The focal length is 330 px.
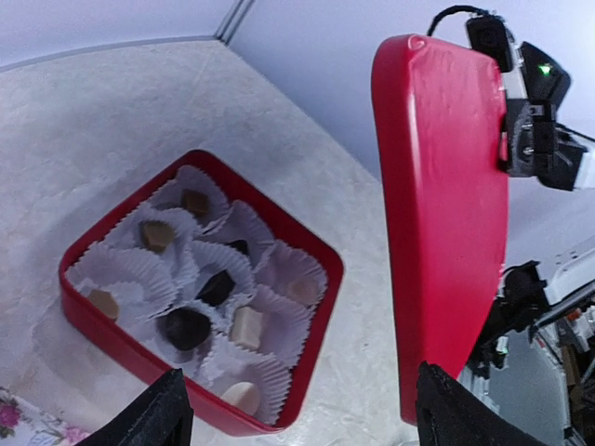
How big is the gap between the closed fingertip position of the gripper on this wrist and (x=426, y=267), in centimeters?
5.6

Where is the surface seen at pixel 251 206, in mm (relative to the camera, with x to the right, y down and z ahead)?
(-45, -16, 315)

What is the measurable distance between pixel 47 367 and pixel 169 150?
262 millimetres

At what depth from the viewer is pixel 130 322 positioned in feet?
0.671

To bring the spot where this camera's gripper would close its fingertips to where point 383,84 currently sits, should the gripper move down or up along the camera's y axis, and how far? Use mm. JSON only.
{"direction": "up", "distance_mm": 92}

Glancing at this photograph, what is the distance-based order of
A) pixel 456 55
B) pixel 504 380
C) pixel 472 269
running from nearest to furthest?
1. pixel 456 55
2. pixel 472 269
3. pixel 504 380

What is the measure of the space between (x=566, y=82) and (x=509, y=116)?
0.147m

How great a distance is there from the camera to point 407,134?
0.297 feet

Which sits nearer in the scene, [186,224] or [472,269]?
[472,269]

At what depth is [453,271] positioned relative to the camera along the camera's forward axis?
0.128 metres

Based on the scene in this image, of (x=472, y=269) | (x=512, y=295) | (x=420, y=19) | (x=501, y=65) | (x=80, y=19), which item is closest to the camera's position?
(x=472, y=269)

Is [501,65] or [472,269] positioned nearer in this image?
[472,269]

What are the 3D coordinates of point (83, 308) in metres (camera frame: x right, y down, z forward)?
(-0.126, 0.050, 0.160)

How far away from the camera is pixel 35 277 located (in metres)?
0.189

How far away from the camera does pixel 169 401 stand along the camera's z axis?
0.079m

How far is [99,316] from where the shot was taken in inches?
6.36

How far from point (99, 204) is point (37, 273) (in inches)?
3.45

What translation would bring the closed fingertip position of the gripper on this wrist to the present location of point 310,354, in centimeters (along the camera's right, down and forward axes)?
(0.8, 5.5, 15.6)

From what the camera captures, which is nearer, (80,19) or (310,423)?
(310,423)

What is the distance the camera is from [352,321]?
356 millimetres

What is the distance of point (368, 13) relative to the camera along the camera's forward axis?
21.22 inches

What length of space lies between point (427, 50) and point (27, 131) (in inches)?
13.86

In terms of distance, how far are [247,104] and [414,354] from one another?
1.558 feet

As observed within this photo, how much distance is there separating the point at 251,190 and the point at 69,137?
0.203 meters

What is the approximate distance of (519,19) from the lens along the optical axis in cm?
42.2

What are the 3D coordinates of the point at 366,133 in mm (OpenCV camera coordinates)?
(143, -189, 660)

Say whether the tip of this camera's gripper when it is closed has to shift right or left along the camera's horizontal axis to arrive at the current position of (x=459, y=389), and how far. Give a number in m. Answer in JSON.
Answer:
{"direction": "right", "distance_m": 0.042}
